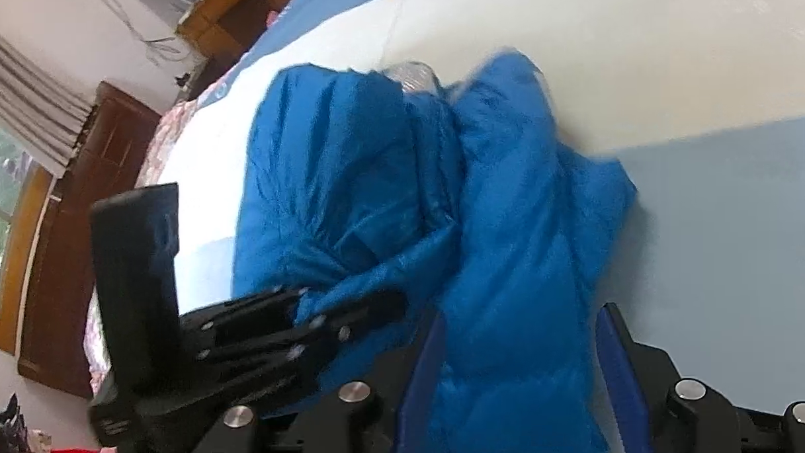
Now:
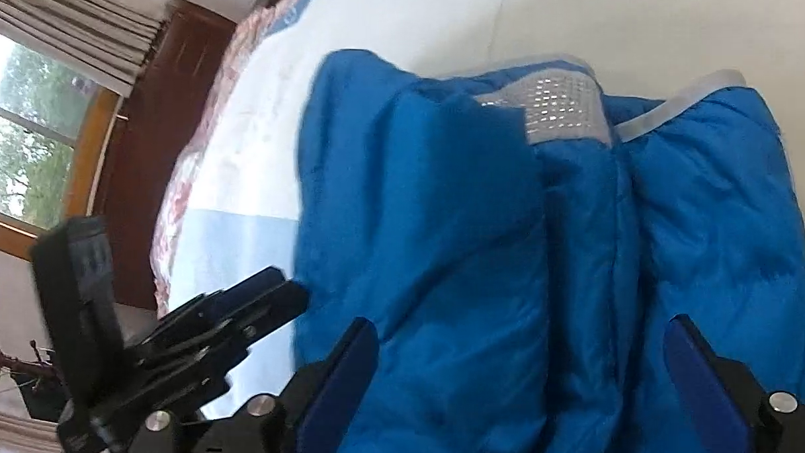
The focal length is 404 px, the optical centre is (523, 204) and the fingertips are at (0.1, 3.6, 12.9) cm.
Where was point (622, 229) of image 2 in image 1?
[443, 132]
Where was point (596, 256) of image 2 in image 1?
[432, 148]
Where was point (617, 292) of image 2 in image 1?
[444, 166]
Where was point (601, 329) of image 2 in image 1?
[437, 187]
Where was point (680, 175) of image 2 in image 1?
[474, 107]
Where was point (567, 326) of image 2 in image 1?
[424, 191]
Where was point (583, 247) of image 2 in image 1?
[427, 144]
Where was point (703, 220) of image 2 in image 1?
[490, 127]
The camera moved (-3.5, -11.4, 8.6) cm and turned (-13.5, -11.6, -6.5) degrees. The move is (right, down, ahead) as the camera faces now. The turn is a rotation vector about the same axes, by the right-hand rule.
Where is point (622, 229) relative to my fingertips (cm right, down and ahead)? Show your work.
In image 1: (443, 132)
Lens distortion: small
With the camera's turn undone = (443, 132) rotated by (13.5, 11.6, 6.5) degrees = (538, 25)
Parallax in y = 25 - 229 = -204 px
Pixels from centre = 25 - 204 = -179 px
Depth = (focal length × move down - pixels from centre × move ahead) / parallax = (404 × (-11.4) - (-179) × 8.6) / (-204) = (-4605.6 - (-1539.4)) / (-204) = -3066.2 / (-204) = 15.0 cm
Right of the camera = (x - centre x) × depth / focal length = (622 - 523) × 15.0 / 404 = 3.7 cm
Down from the camera = (y - centre y) × depth / focal length = (229 - 204) × 15.0 / 404 = 0.9 cm
From the fingertips = (right, down, depth) - fingertips = (3.7, 0.9, 15.0) - (0.1, 3.6, 12.9) = (3.6, -2.7, 2.1) cm
Between the fingers? no
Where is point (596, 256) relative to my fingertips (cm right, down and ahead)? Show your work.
In image 1: (432, 148)
Lens distortion: small
With the camera's turn undone = (432, 148) rotated by (13.5, 11.6, 6.5) degrees = (525, 42)
Parallax in y = 42 - 256 = -214 px
Pixels from centre = 42 - 204 = -162 px
Depth = (focal length × move down - pixels from centre × move ahead) / parallax = (404 × (-11.4) - (-162) × 8.6) / (-214) = (-4605.6 - (-1393.2)) / (-214) = -3212.4 / (-214) = 15.0 cm
Right of the camera = (x - centre x) × depth / focal length = (596 - 523) × 15.0 / 404 = 2.7 cm
Down from the camera = (y - centre y) × depth / focal length = (256 - 204) × 15.0 / 404 = 1.9 cm
From the fingertips = (right, down, depth) - fingertips = (2.7, 1.9, 15.0) - (0.1, 3.6, 12.9) = (2.6, -1.7, 2.1) cm
Between the fingers? no
